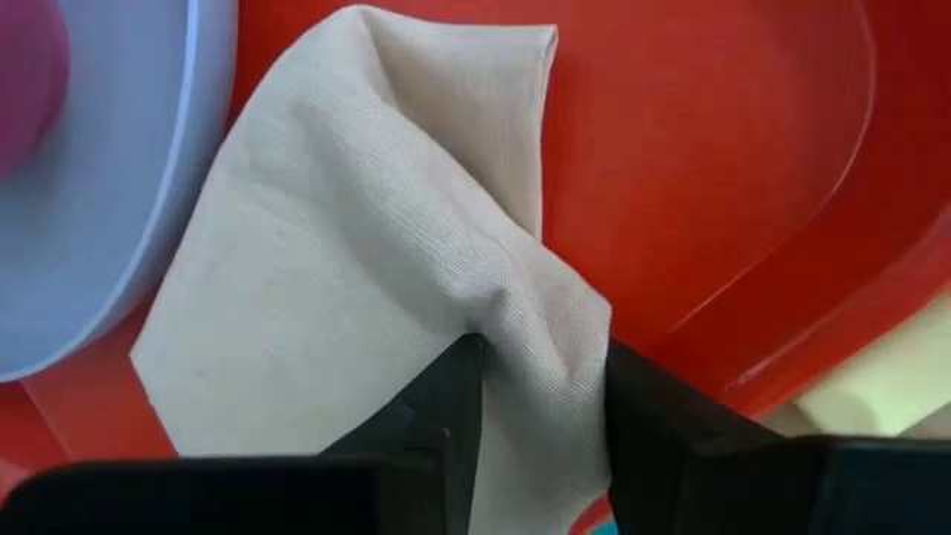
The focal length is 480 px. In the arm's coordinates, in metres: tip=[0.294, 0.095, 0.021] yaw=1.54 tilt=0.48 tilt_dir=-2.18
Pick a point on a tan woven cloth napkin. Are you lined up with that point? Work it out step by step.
Tan woven cloth napkin: at (357, 254)
Where the gripper would land: (531, 352)
Error right in the picture ≈ -0.049 m
Error up in the picture ≈ 0.021 m
Picture right, in the arm's axes = (cos(yaw), sin(yaw)) = (cos(1.54), sin(1.54)) = (0.031, 1.000)
Picture up, in the arm's axes = (-sin(yaw), cos(yaw)) = (-1.000, 0.031)
Move = error right · picture right + error up · picture up = -0.049 · (0.031, 1.000) + 0.021 · (-1.000, 0.031) = (-0.023, -0.048) m
Target = tip + move = (0.294, 0.095) + (-0.023, -0.048) = (0.271, 0.047) m
Distance to move = √((-0.023)² + (-0.048)²) = 0.053 m
Lined up (within 0.02 m)? 0.053 ≥ 0.02, so no
